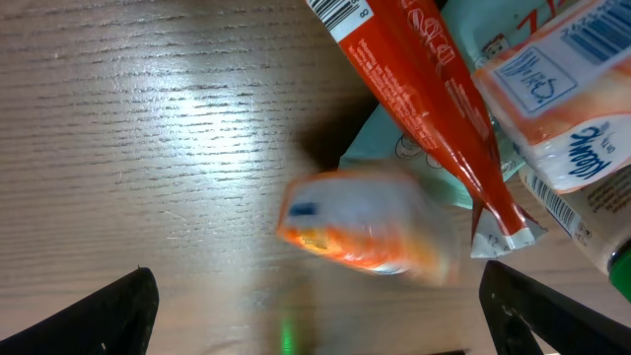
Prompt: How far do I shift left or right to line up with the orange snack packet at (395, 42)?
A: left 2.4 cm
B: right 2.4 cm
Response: B

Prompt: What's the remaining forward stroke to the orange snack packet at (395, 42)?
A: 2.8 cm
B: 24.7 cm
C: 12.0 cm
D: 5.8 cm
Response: A

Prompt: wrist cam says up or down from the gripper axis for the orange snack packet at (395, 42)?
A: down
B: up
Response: B

